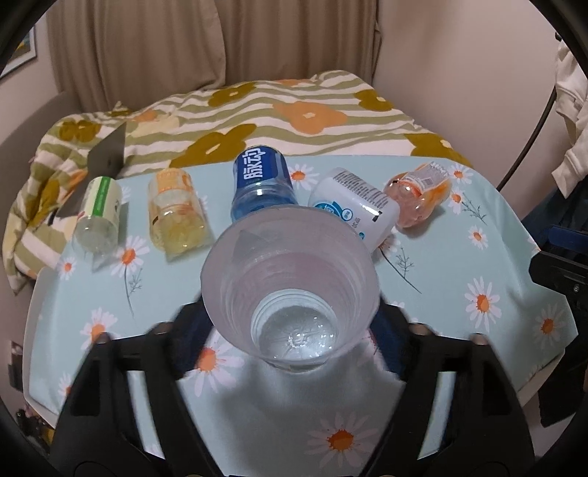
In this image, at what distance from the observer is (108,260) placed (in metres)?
0.21

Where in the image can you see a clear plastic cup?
[290,294]

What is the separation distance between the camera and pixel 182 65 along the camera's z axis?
0.98 m

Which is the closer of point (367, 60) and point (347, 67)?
point (367, 60)

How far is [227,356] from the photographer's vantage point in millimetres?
158

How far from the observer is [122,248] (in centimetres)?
22.1

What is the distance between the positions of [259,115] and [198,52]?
766 mm

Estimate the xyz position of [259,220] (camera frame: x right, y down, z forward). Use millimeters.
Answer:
(-13, -2, 87)

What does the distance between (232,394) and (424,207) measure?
24.9 cm

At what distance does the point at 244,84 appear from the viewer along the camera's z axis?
1.06 m

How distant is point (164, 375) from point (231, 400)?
0.12 m

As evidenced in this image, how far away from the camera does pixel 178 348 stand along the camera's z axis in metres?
0.07

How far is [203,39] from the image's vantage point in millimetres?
866

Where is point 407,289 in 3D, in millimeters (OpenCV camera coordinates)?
(111, 63, 195)

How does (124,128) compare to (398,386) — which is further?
(124,128)

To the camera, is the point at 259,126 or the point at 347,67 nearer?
the point at 259,126

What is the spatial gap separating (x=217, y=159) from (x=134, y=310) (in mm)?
519

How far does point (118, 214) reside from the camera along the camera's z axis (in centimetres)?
23.2
